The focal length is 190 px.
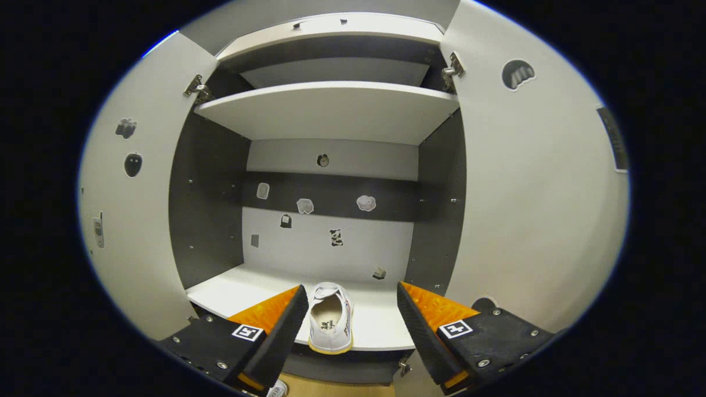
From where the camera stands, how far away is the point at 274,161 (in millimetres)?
490

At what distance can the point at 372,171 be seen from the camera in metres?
0.488

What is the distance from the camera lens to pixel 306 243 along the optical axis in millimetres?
493

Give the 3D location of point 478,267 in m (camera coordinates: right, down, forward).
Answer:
(0.134, 0.083, 0.150)

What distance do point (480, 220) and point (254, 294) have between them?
18.42 inches

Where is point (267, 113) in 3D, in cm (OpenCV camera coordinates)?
(-15.8, -18.1, 28.5)

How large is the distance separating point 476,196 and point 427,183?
232 millimetres

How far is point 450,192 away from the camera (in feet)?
0.915

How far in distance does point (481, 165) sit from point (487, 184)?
2.5 cm

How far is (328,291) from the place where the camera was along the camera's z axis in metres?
0.300

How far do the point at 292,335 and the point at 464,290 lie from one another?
18.5cm

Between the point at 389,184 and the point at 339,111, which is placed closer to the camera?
the point at 339,111

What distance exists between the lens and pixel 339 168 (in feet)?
1.605

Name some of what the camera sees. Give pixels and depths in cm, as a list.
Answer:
- shelf (232,290): 32.3 cm

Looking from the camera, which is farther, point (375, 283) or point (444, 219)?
point (375, 283)

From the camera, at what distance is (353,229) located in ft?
1.612

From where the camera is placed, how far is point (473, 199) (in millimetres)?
178

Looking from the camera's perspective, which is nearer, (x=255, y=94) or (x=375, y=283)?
(x=255, y=94)
